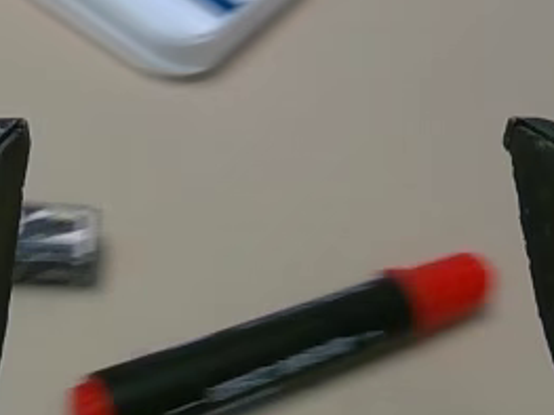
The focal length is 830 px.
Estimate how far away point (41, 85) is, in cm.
25.6
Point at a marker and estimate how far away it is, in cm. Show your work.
Pixel: (277, 348)
Endpoints: (271, 315), (294, 380)
Span in pixels = √((294 - 271)² + (380 - 315)²) = 69 px
Actual span ≈ 1.6 cm
Distance from the camera = focal length · actual span / span in pixels = 830 · 1.6 / 69 = 19.2 cm
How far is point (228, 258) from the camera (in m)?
0.228
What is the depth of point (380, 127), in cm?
27.8
